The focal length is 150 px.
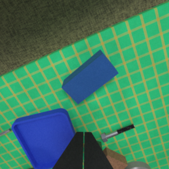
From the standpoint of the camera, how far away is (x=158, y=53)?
0.936 feet

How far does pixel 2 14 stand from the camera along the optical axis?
2.910ft

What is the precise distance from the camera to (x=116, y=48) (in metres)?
0.281

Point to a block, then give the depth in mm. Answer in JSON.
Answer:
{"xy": [89, 77], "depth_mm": 261}

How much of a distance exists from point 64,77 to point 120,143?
215mm

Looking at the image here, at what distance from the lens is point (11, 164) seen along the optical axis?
39.5 cm

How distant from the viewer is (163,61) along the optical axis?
29.2 centimetres

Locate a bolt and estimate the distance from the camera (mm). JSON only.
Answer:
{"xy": [115, 132], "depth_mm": 340}

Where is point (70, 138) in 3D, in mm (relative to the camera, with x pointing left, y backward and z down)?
(33, -359, 128)

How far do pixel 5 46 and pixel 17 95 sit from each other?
780 mm

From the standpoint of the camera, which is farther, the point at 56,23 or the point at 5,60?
the point at 5,60

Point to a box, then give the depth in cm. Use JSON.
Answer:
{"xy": [115, 159], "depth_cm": 35.6}

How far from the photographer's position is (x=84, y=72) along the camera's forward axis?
10.17 inches

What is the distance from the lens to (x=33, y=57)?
3.244 feet

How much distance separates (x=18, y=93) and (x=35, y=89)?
0.037 meters

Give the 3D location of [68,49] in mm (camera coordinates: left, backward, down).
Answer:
(30, -281, -64)

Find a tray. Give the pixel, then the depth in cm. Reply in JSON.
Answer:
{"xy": [44, 136], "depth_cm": 35.6}

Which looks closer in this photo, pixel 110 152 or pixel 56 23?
pixel 110 152

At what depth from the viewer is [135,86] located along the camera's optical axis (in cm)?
31.1

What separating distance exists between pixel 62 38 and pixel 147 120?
2.480ft
